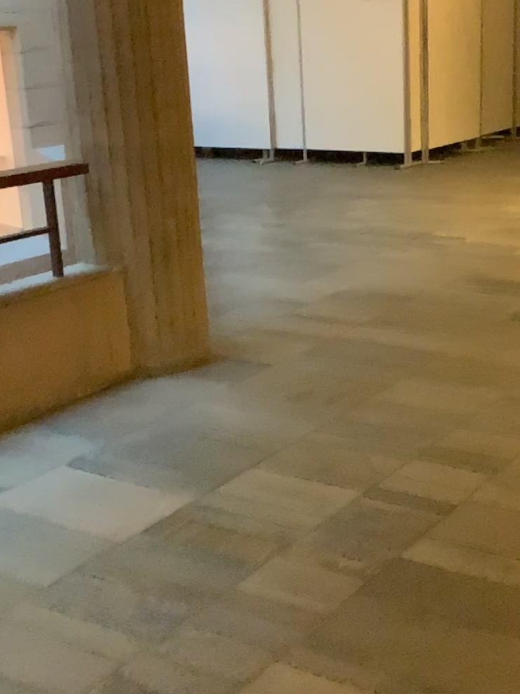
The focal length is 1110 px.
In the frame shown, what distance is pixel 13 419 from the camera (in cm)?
431

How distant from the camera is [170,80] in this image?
4.66 meters

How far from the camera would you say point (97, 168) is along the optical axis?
4623 millimetres

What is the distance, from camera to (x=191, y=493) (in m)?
3.63

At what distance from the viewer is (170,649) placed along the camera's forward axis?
2.71 meters

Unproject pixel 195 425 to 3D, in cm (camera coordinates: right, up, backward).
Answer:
(-24, -29, -421)

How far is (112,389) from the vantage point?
4677 mm

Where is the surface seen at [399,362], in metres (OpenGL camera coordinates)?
(0.60, -0.07, -4.73)

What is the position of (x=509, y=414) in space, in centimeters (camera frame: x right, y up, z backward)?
(93, -25, -409)

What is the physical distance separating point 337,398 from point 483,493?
1027 mm

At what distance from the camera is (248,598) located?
2.95 meters

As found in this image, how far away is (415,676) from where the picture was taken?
8.30ft

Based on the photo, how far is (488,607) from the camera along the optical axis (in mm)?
2794
